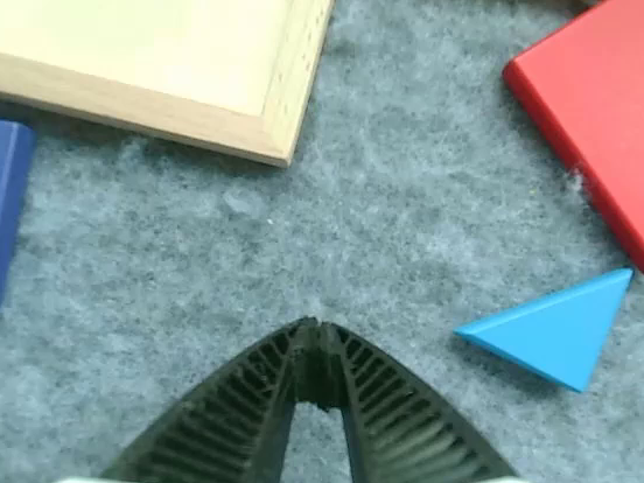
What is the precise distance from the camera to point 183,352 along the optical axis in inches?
5.22

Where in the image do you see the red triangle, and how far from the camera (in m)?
(621,130), 0.133 m

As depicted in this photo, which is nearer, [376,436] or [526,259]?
[376,436]

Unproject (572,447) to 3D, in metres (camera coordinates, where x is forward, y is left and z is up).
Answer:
(0.131, -0.064, -0.052)

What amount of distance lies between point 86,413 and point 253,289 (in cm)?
4.9

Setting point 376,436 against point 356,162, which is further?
point 356,162

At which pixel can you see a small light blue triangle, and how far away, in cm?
(551, 327), 12.5 cm

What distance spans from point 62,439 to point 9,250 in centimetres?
4.7

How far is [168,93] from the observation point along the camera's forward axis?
0.138m

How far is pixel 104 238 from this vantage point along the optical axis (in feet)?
0.447

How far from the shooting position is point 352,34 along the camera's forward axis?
14.5 centimetres

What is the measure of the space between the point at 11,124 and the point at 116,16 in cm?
3.8

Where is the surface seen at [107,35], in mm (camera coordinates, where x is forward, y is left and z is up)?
(140, 55, 54)

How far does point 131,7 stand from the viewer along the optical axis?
14.2 cm

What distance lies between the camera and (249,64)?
139mm

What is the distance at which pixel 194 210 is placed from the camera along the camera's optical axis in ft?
0.450

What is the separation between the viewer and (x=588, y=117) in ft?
0.438

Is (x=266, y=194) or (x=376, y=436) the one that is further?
(x=266, y=194)

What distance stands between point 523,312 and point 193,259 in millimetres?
83
